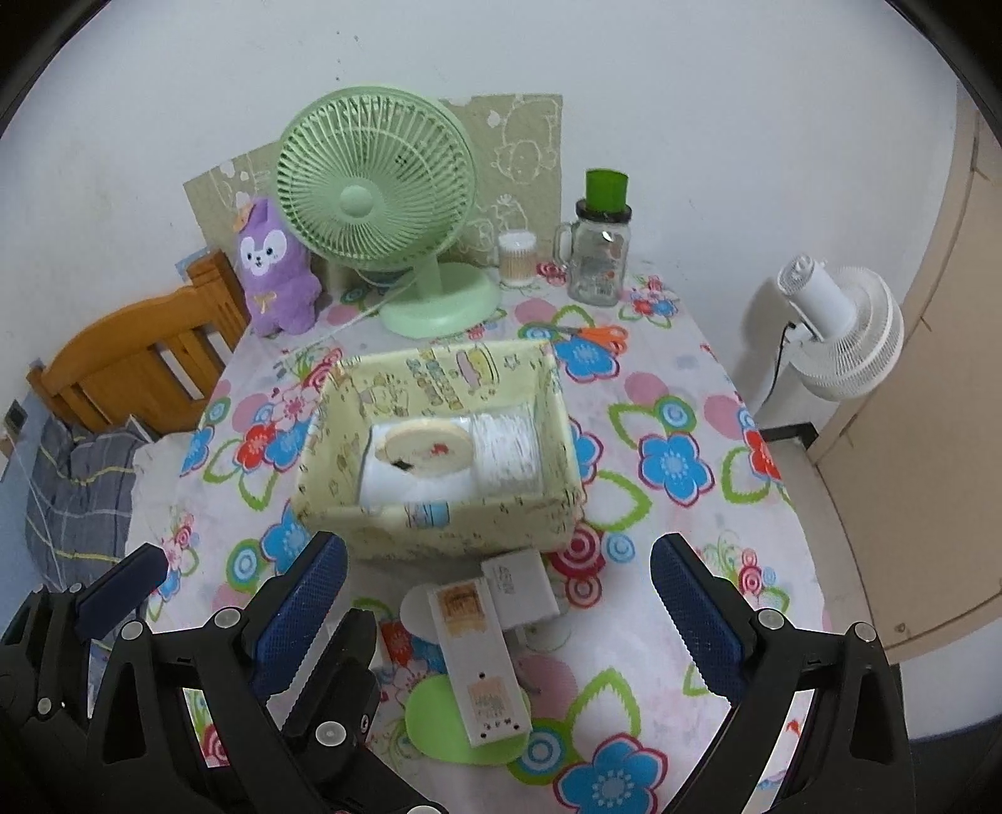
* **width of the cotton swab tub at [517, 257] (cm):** 5.4
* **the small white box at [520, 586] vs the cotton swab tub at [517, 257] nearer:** small white box
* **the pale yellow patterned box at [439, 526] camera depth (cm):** 23.9
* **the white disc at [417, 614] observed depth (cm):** 26.5
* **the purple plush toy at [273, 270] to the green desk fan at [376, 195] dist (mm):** 258
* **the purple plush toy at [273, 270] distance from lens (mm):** 443
